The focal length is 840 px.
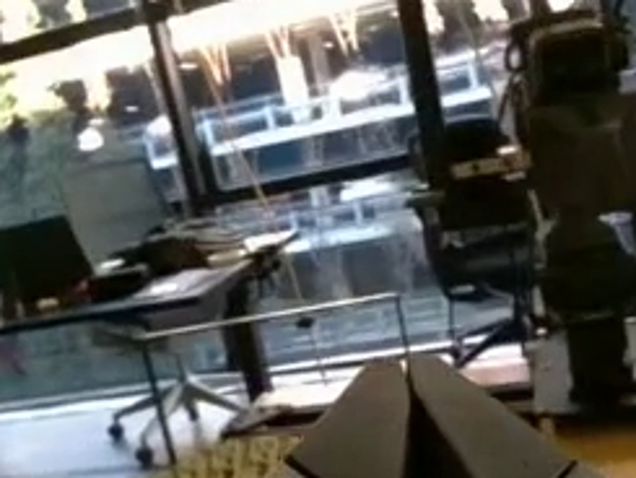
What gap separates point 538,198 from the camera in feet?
1.78

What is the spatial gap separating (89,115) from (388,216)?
1.30 m

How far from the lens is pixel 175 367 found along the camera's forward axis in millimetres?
3367

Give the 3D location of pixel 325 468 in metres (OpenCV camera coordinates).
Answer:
(0.001, 0.020, 0.071)

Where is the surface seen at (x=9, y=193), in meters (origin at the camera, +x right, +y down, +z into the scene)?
(-1.325, -0.194, 3.611)

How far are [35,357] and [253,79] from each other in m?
1.55

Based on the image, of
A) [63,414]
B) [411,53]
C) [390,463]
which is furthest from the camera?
[63,414]

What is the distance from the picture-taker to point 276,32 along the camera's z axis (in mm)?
3257

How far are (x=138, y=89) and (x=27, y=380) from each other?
1.38 m

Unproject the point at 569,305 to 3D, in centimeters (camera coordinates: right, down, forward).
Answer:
(21.8, 5.7, 72.1)

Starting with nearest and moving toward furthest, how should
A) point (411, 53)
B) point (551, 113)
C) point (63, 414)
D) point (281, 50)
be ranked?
point (551, 113), point (411, 53), point (281, 50), point (63, 414)

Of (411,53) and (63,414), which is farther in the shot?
(63,414)

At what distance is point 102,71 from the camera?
3421 millimetres

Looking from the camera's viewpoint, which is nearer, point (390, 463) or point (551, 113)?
point (390, 463)

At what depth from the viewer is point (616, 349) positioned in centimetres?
72.8

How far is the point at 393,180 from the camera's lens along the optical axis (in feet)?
10.71

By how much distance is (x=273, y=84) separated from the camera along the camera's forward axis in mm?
3297

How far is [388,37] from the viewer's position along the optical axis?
10.432ft

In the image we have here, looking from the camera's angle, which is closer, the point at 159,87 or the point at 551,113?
the point at 551,113

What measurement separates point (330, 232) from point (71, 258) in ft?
3.91

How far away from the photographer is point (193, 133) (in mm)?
3391

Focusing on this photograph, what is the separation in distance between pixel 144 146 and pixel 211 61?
1.488 ft

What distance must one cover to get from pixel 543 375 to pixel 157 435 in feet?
8.78
